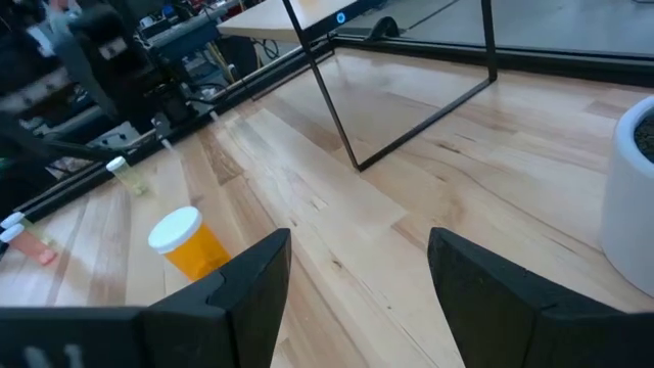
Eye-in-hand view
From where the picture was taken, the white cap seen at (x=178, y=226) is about 26.5 cm away.
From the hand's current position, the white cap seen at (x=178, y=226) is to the left.
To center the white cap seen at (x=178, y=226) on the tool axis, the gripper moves 13.3 cm to the left and 6.9 cm down.
